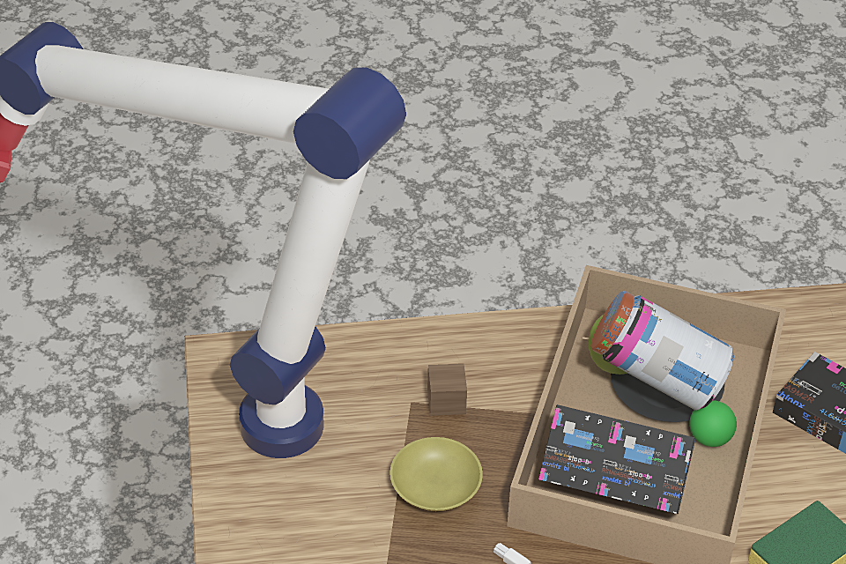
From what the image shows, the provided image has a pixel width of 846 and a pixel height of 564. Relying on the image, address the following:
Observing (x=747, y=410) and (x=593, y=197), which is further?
(x=593, y=197)

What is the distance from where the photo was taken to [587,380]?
2.242 metres

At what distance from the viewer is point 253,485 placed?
6.948ft

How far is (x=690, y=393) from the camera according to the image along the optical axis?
6.905ft

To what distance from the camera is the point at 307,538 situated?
2.064 m

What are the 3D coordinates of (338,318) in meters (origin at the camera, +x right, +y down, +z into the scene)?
(-0.168, 0.073, 3.532)

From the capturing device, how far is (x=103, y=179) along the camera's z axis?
3.809m

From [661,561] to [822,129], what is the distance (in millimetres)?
2136

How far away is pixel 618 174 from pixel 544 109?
26.2cm

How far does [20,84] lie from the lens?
207.7 cm

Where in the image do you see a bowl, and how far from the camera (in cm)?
(436, 473), 213.0 cm

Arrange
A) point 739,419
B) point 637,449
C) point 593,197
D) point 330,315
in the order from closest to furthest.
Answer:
point 637,449, point 739,419, point 330,315, point 593,197

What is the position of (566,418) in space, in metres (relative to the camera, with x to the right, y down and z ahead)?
(0.168, 0.159, 2.068)

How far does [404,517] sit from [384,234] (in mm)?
1661

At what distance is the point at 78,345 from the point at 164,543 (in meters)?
0.521

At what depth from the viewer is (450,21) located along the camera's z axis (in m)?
4.225

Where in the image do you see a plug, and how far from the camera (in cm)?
(510, 555), 203.6 cm

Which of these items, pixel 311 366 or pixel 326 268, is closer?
pixel 326 268

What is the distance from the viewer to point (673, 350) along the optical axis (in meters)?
2.090
